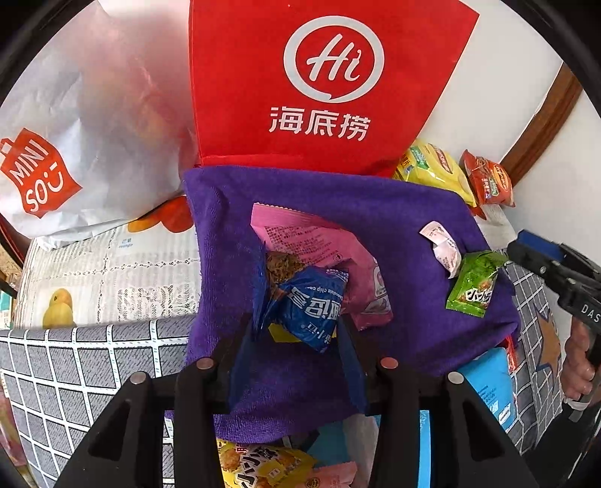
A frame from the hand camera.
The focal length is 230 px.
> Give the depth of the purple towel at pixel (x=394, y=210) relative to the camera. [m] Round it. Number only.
0.25
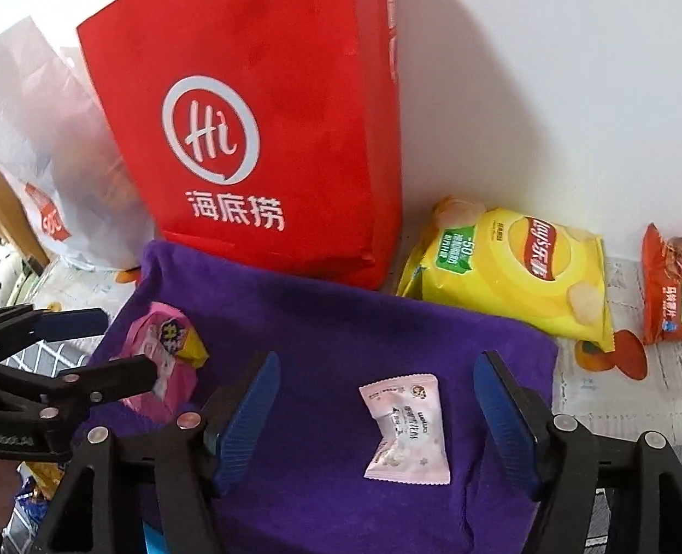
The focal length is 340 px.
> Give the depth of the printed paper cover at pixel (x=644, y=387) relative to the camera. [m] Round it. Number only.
0.19
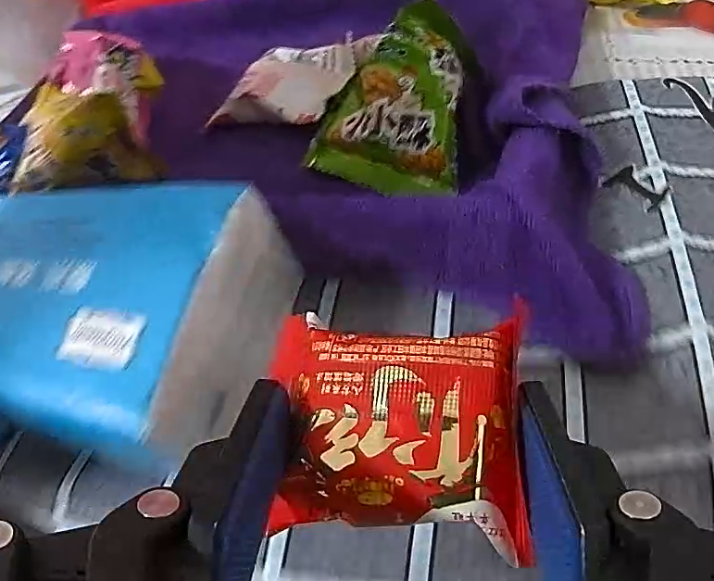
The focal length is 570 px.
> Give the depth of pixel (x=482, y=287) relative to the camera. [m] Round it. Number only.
0.18
